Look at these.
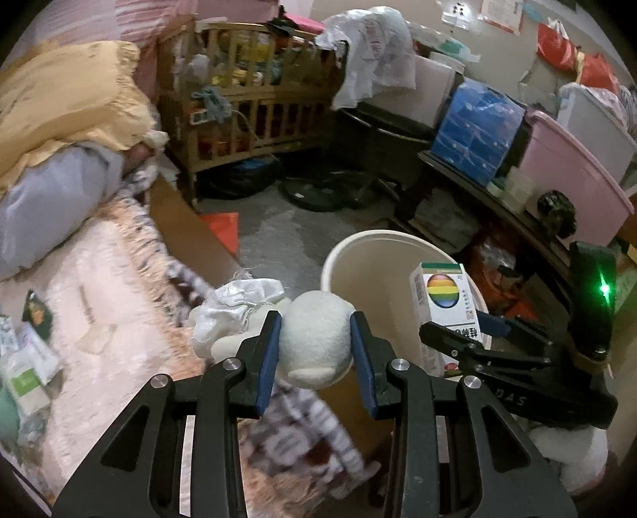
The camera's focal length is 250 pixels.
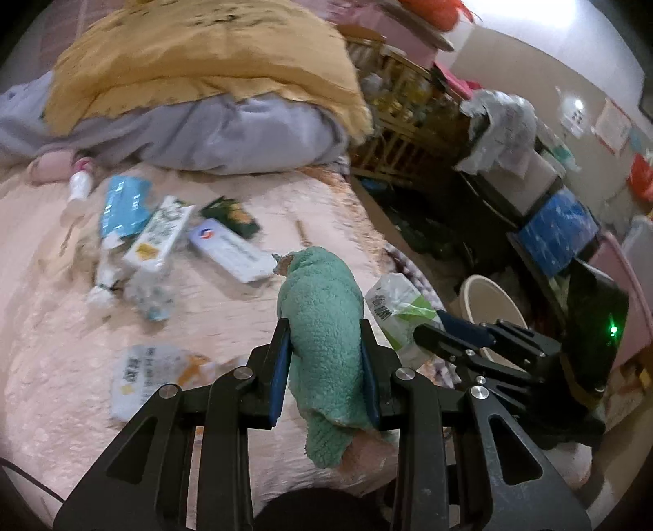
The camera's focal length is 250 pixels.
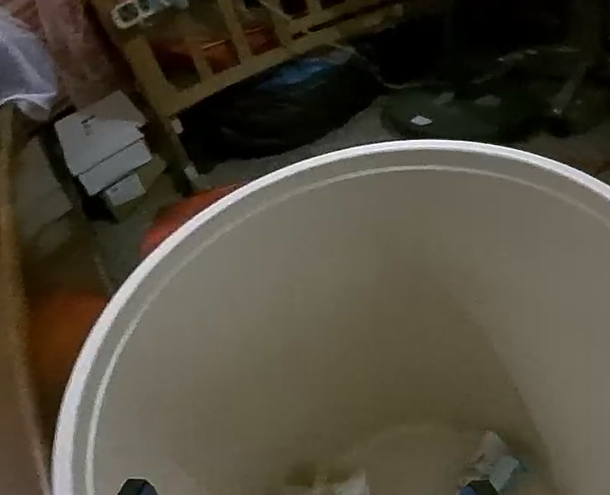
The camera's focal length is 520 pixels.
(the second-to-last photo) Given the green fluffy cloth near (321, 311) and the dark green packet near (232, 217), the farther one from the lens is the dark green packet.
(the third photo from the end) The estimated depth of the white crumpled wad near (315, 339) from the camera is 4.4 in.
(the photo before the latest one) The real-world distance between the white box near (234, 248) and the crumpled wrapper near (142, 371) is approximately 7.0 in.
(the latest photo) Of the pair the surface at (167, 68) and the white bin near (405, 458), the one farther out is the surface at (167, 68).
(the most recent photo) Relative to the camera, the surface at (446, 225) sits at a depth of 10.7 in.
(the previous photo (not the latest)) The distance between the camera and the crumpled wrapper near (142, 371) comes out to 6.7 in.
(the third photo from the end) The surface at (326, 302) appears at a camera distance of 5.0 in.
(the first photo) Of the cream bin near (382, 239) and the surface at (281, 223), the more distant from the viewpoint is the surface at (281, 223).
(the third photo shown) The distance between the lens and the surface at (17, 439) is 7.7 in.
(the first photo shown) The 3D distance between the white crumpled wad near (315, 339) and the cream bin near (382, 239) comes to 12.0 in.
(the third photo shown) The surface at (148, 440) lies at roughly 8.5 in from the camera.
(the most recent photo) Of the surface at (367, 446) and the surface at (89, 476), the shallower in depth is the surface at (89, 476).
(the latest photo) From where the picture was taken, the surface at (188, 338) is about 9.8 in away.
